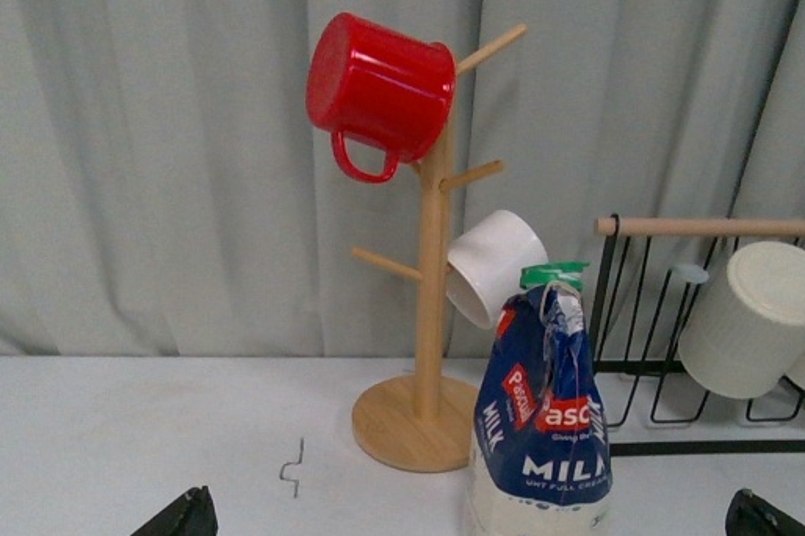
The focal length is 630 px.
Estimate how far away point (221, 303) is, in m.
0.582
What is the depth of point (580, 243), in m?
0.556
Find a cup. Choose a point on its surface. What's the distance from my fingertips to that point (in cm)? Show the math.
Where the fingertips would meet: at (457, 494), depth ≈ 10.2 cm
Cup: at (379, 90), depth ≈ 35.9 cm
Forward = object depth - fingertip depth = 35.9 - 10.2 = 25.7 cm
Right of the fingertips ≈ -2.2 cm
Down from the fingertips ≈ -17.8 cm
Distance = sqrt(forward^2 + right^2 + down^2) = sqrt(25.7^2 + (-2.2)^2 + (-17.8)^2) = 31.3 cm
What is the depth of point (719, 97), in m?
0.482
